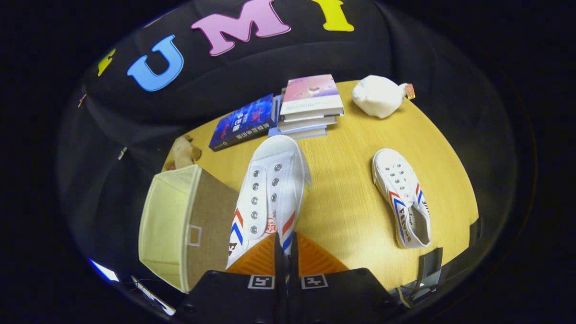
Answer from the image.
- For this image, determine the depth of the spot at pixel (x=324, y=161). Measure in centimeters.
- 37.2 cm
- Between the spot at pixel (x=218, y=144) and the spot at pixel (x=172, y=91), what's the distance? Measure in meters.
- 0.483 m
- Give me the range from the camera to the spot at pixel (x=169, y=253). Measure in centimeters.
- 24.5 cm
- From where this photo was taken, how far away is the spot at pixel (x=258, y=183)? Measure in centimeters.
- 16.3 cm
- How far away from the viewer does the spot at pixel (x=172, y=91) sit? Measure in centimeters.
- 54.6 cm
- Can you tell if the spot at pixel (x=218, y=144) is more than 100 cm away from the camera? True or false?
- False
